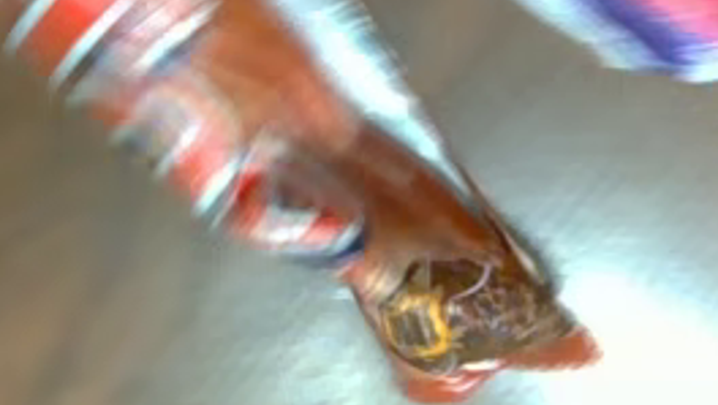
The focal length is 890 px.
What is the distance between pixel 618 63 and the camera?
0.206 metres

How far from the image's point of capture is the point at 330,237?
19.3 cm

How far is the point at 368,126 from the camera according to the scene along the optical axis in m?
0.195

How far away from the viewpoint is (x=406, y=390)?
23.8 cm

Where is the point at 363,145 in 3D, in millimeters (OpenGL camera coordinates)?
(1, 13, -194)

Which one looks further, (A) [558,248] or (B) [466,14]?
(A) [558,248]

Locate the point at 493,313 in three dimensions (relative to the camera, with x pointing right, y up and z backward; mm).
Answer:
(34, -28, -225)

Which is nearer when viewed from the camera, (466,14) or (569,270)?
(466,14)

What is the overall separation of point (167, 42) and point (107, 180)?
58 millimetres

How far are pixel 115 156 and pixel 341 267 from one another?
0.058 metres

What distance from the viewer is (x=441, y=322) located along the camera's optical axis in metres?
0.220

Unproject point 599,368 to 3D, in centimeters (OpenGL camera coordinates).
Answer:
(6.4, -4.4, -24.1)

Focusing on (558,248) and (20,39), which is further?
(558,248)

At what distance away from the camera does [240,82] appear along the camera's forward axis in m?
0.169

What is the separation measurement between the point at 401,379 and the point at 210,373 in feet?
0.162

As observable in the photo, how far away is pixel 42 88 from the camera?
19.7 cm

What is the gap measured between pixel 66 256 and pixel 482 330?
0.104m

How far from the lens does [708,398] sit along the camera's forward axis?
248 mm

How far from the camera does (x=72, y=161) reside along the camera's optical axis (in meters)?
0.204

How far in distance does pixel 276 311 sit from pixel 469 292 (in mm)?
48

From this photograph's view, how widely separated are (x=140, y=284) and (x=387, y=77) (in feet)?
0.260
